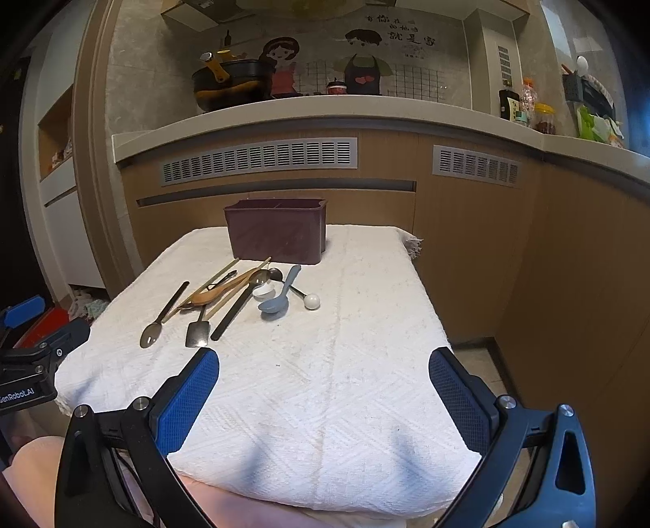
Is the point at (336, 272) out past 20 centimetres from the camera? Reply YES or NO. YES
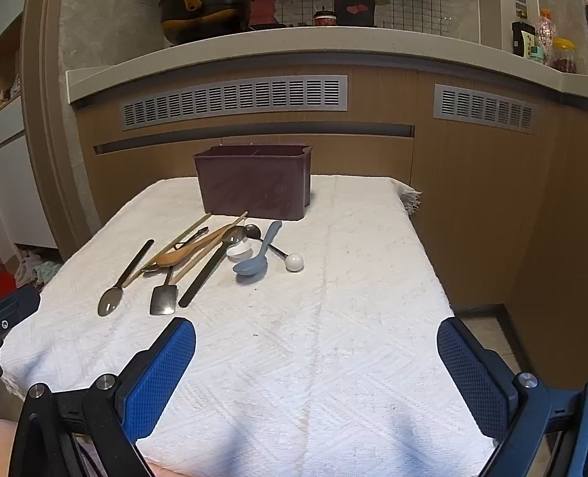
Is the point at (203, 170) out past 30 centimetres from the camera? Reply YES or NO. YES
